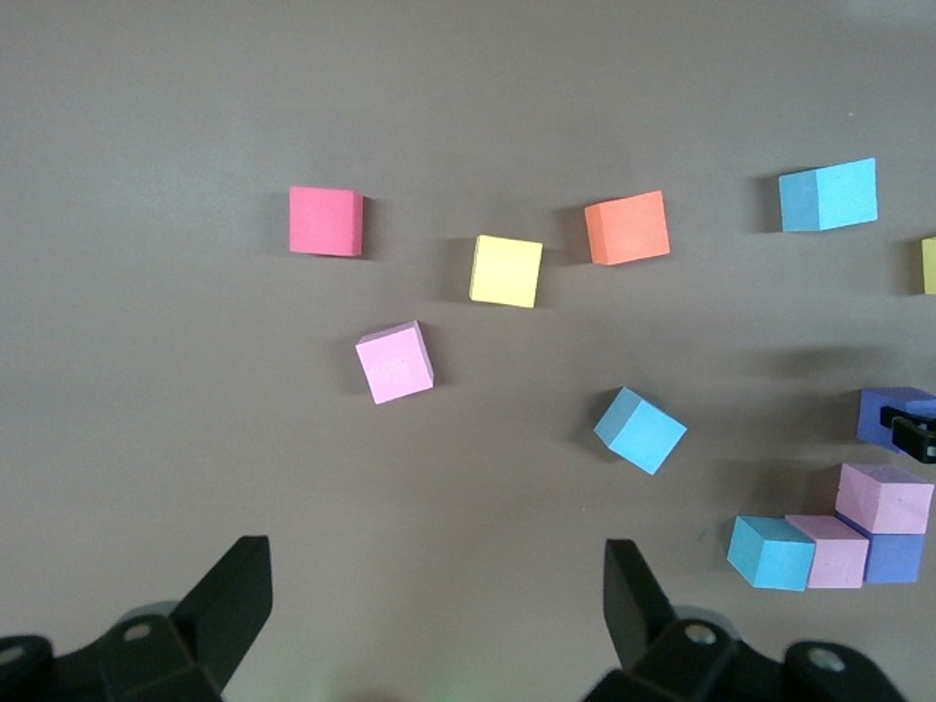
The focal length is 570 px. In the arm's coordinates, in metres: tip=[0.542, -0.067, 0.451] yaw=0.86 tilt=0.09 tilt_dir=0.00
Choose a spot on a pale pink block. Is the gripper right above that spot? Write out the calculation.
Pale pink block: pixel (395, 359)
Going straight down, the gripper lands at: (439, 350)
Gap right in the picture ≈ -0.042 m
Gap up in the picture ≈ 0.001 m
Picture right, in the arm's axes = (cos(yaw), sin(yaw)) = (cos(0.86), sin(0.86)) = (0.652, 0.758)
Picture up, in the arm's axes = (-sin(yaw), cos(yaw)) = (-0.758, 0.652)
Move = gap right × picture right + gap up × picture up = -0.042 × (0.652, 0.758) + 0.001 × (-0.758, 0.652) = (-0.028, -0.031) m
New position = tip + move = (0.542, -0.067) + (-0.028, -0.031) = (0.514, -0.098) m
Length of the move = √((-0.028)² + (-0.031)²) = 0.042 m
Lined up (within 0.02 m)? 0.042 ≥ 0.02, so no
